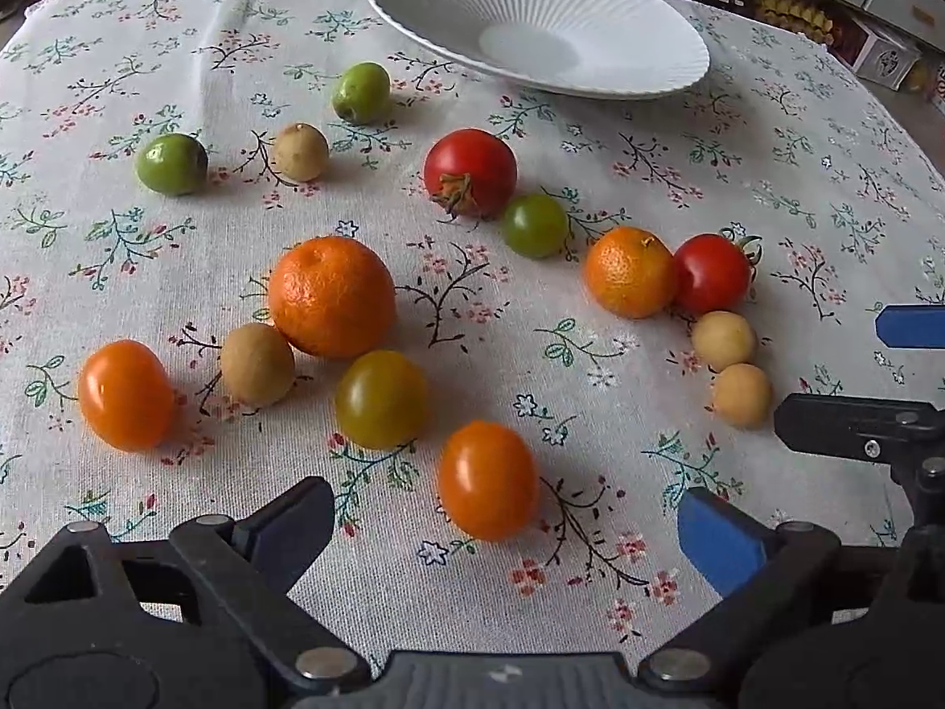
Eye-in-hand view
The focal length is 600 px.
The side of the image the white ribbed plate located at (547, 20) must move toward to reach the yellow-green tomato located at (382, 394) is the left.
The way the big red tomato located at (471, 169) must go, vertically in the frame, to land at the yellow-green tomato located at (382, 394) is down.
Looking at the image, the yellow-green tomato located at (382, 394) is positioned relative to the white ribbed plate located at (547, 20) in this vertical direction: down.
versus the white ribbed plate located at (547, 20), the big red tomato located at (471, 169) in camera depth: closer
